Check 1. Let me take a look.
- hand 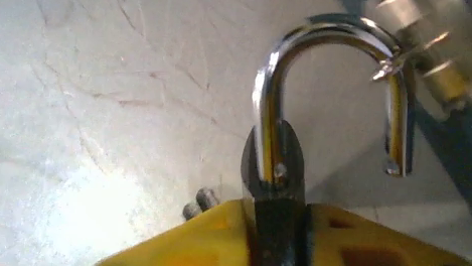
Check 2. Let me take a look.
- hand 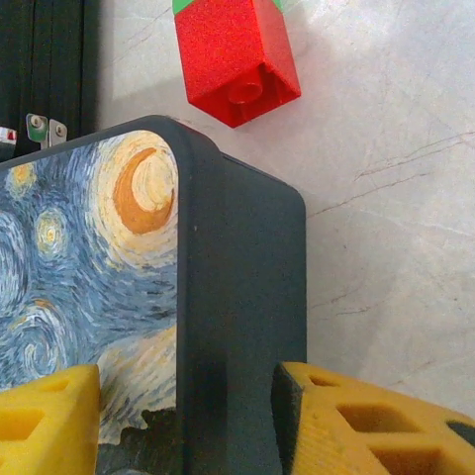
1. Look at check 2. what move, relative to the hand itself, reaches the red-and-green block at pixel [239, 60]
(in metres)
To get to the red-and-green block at pixel [239, 60]: 0.017 metres to the right, 0.069 metres up and 0.075 metres forward.
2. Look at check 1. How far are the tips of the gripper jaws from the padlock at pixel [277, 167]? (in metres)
Looks like 0.021 metres.
